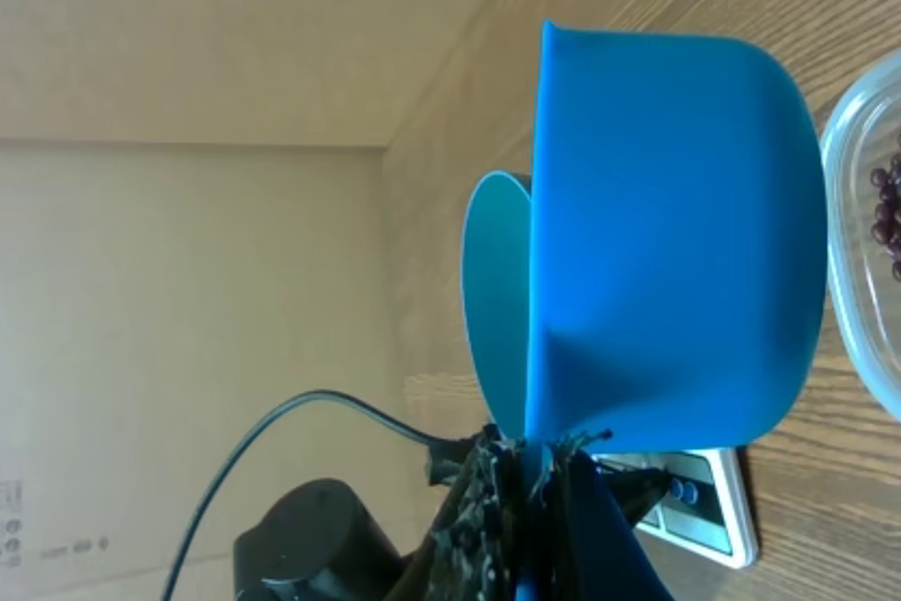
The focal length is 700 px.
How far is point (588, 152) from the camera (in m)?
0.09
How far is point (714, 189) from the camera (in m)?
0.09
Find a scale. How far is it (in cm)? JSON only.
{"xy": [696, 491], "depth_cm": 39.6}
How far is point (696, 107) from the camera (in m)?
0.10
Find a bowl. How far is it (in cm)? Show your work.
Location: (493, 303)
Endpoints: (493, 420), (496, 171)
Size in the image = √((496 - 493)² + (420 - 171)²) = 249 px
True size ≈ 16.1 cm
Depth = focal length × true size / size in the image = 700 × 16.1 / 249 = 45.3 cm
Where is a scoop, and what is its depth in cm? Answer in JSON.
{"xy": [675, 251], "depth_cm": 9.2}
